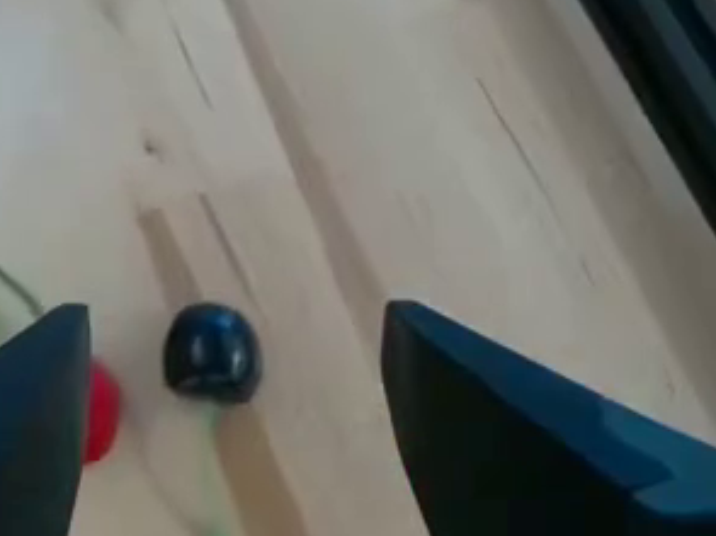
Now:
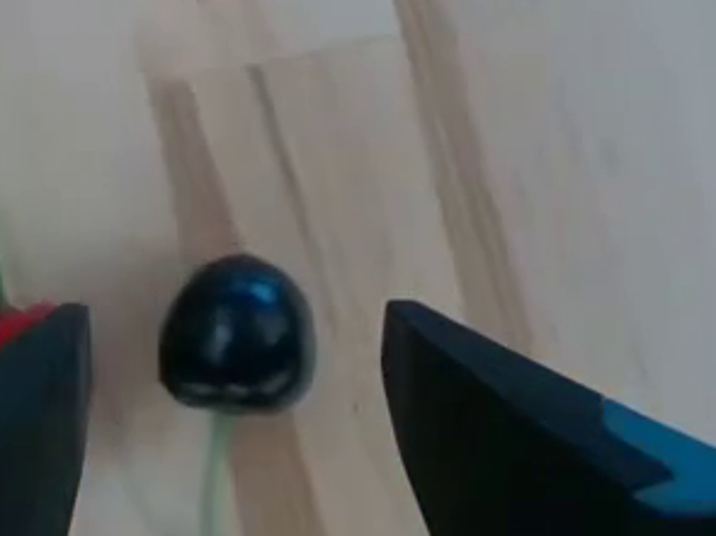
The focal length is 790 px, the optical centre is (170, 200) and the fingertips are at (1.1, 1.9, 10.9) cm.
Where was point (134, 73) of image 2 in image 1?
[123, 206]
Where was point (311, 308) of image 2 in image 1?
[258, 335]
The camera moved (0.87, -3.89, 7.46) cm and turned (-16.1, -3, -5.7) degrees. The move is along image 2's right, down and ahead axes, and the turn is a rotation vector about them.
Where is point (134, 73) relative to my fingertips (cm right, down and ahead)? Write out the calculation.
Same point in image 1: (123, 206)
Lens distortion: small
Corrected for the turn = (123, 206) rotated by (16.1, 3, 5.7) degrees = (175, -24)
Disparity in y = -24 - 73 = -97 px
Pixels from centre = -24 - 200 = -224 px
Depth = (focal length × move down - pixels from centre × move ahead) / disparity = (790 × (-3.89) - (-224) × 7.46) / (-97) = (-3073.1 - (-1671.04)) / (-97) = -1402.06 / (-97) = 14.5 cm
Right of the camera = (x - centre x) × depth / focal length = (134 - 170) × 14.5 / 790 = -0.7 cm
Down from the camera = (y - centre y) × depth / focal length = (73 - 200) × 14.5 / 790 = -2.3 cm
From the fingertips = (right, down, depth) - fingertips = (-0.7, -2.3, 14.5) - (1.1, 1.9, 10.9) = (-1.8, -4.2, 3.6) cm
If I closed now, would that point be between the fingertips? no
